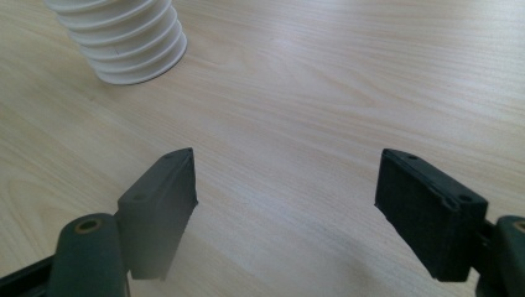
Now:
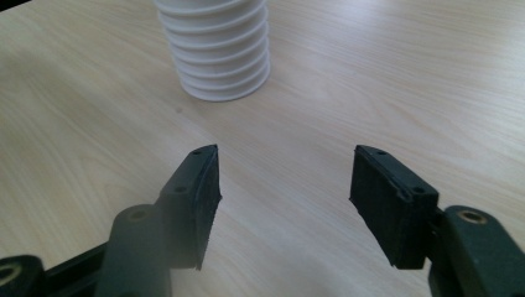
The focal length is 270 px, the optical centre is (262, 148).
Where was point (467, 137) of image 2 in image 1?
[375, 88]
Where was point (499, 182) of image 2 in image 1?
[401, 126]
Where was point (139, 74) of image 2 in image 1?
[54, 68]
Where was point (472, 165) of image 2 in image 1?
[377, 113]
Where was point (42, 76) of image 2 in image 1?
out of view
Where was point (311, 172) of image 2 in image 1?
[219, 142]
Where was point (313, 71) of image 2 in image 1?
[231, 42]
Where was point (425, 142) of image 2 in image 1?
[334, 98]
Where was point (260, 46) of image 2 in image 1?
[164, 21]
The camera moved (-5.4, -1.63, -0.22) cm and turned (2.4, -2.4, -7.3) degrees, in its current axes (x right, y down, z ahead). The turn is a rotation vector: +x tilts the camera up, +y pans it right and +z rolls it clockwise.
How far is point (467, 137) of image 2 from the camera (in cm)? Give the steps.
Match in image 1: (375, 88)
Lens distortion: small
With the camera's turn undone = (375, 88) rotated by (-2.4, 2.4, 7.3) degrees = (394, 114)
Parallax in x = 394 - 467 = -73 px
Pixels from centre = 394 - 262 = 132 px
Depth = (focal length * move right - pixels from centre * move ahead) / parallax = (270 * (-5.4) - 132 * (-0.22)) / (-73) = (-1458 - (-29.04)) / (-73) = -1428.96 / (-73) = 19.6 cm
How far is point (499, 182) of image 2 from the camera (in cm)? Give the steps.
Match in image 1: (401, 126)
Lens distortion: small
With the camera's turn undone = (401, 126) rotated by (-2.4, 2.4, 7.3) degrees = (416, 156)
Parallax in x = 416 - 499 = -83 px
Pixels from centre = 416 - 262 = 154 px
Depth = (focal length * move right - pixels from centre * move ahead) / parallax = (270 * (-5.4) - 154 * (-0.22)) / (-83) = (-1458 - (-33.88)) / (-83) = -1424.12 / (-83) = 17.2 cm
